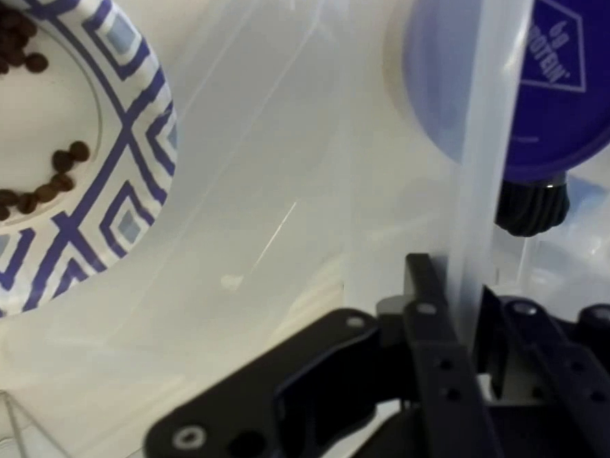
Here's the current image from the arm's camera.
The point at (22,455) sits 298 mm from the camera.
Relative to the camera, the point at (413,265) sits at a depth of 157 mm.
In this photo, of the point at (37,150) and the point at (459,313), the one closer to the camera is the point at (459,313).
